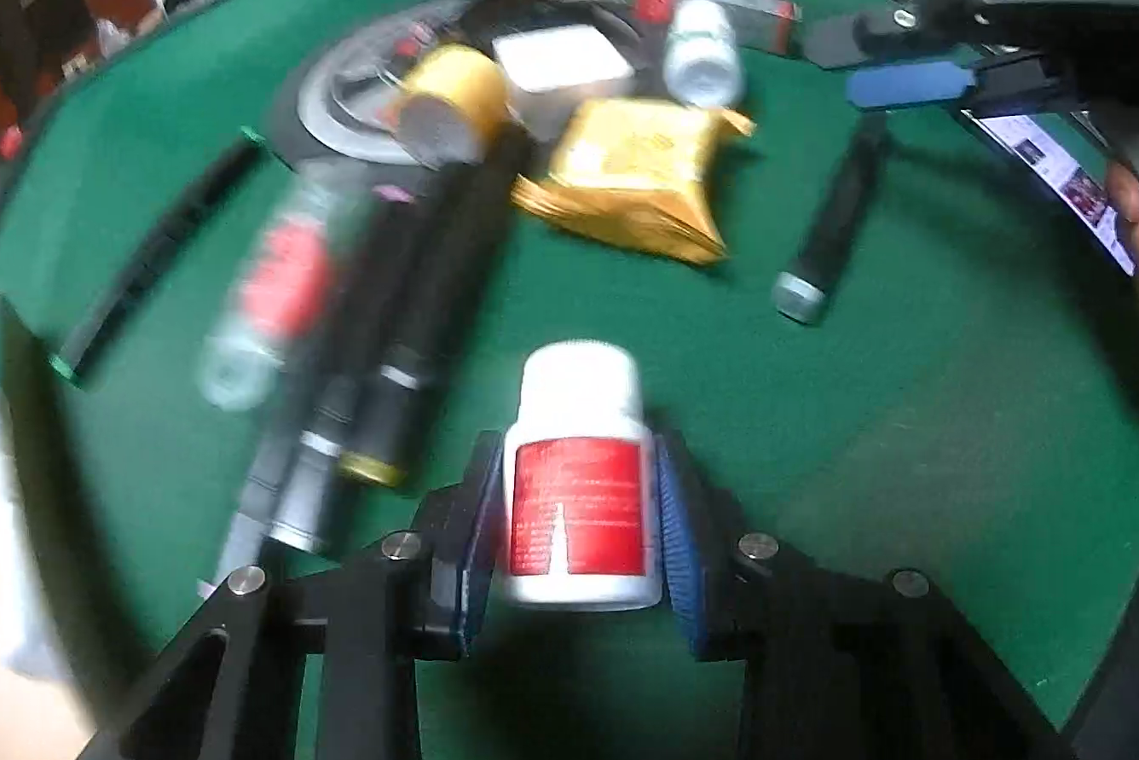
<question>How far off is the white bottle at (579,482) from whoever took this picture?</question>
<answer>roughly 97 mm</answer>
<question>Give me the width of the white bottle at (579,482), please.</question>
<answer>roughly 31 mm</answer>
